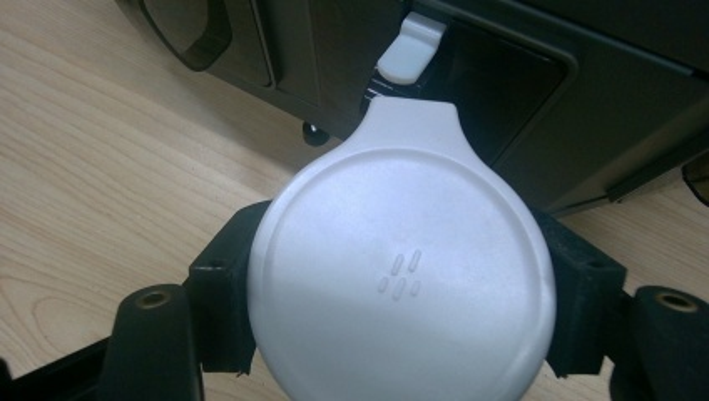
what is distance between point column 505, row 365 and the white flip-top cap at column 402, row 276
(a) 2.5 centimeters (b) 1.2 centimeters (c) 0.6 centimeters
=> a
distance point column 166, row 264 and point column 383, row 309
(a) 25.1 centimeters (b) 52.4 centimeters
=> a
What's the distance from my viewpoint to the white flip-top cap at column 402, row 276?
(a) 7.3 centimeters (b) 2.0 centimeters (c) 3.8 centimeters (d) 1.0 centimeters
=> a
distance point column 114, row 226 and point column 111, row 206
=> 1.8 centimeters
Depth of point column 40, row 67 minus depth of point column 114, row 226?
(a) 3.9 centimeters (b) 2.8 centimeters (c) 5.4 centimeters (d) 2.0 centimeters
=> c
Work out how far point column 639, row 199 is from the camera's viewpoint.
(a) 28.5 centimeters (b) 59.6 centimeters (c) 13.6 centimeters
=> a
Relative to the camera, is point column 383, row 309 nearer than point column 166, row 264?
(a) No (b) Yes
=> b
